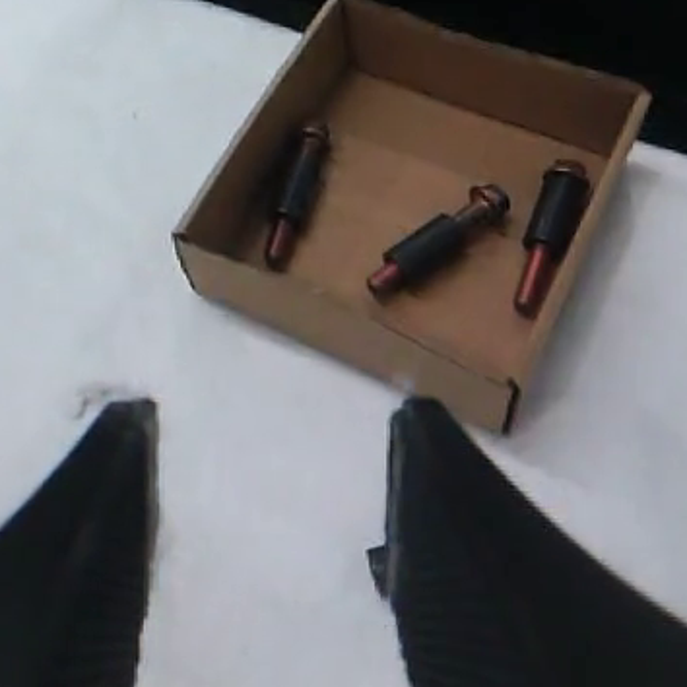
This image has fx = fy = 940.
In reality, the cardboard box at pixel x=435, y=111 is 6.0 inches wide.
